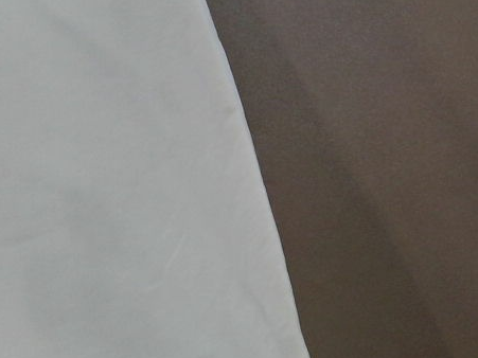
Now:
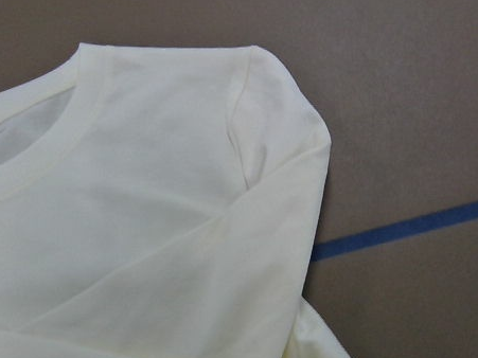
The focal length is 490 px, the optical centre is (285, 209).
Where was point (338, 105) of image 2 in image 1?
out of view
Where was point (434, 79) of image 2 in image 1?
out of view
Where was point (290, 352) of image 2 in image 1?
out of view
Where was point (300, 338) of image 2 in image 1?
out of view
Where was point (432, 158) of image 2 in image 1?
out of view
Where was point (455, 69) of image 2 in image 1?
out of view
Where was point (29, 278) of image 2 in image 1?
out of view
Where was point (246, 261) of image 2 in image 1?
out of view
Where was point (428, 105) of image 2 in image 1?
out of view
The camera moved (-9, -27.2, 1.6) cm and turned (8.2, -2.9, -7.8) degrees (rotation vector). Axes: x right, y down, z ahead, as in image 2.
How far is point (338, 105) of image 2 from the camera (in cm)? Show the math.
Match in image 1: out of view, so can't triangulate
Estimated depth ≈ 32.4 cm
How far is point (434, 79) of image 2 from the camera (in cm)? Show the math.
Match in image 1: out of view, so can't triangulate
Estimated depth ≈ 31.9 cm
